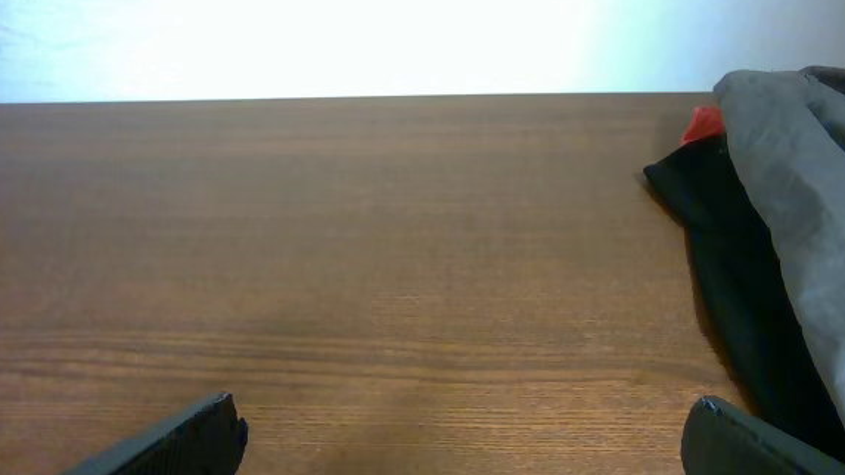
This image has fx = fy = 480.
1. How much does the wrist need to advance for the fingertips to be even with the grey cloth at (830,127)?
263 mm
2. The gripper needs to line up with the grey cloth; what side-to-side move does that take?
255 mm right
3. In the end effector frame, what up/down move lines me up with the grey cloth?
8 mm up
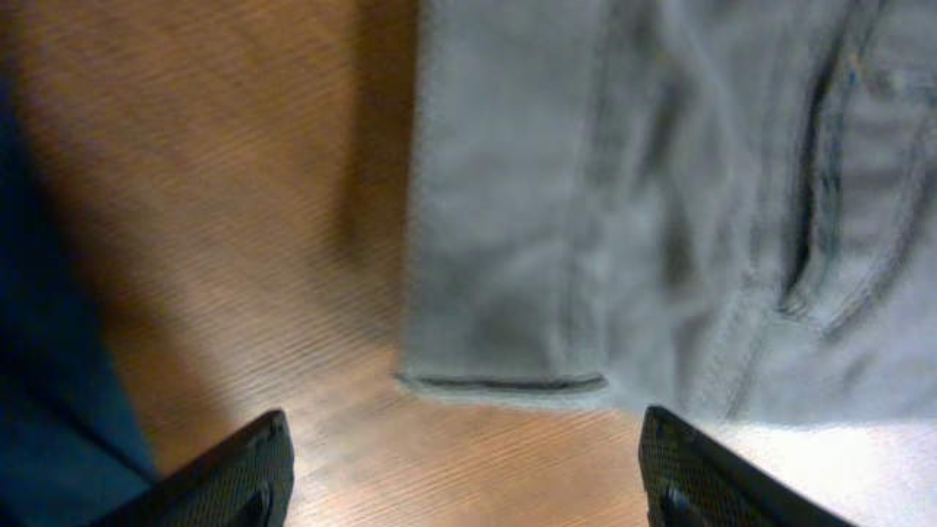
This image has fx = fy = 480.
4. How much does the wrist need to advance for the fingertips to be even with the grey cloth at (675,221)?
46 mm
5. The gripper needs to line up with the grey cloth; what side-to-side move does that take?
55 mm right
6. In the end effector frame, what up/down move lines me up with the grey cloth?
28 mm up
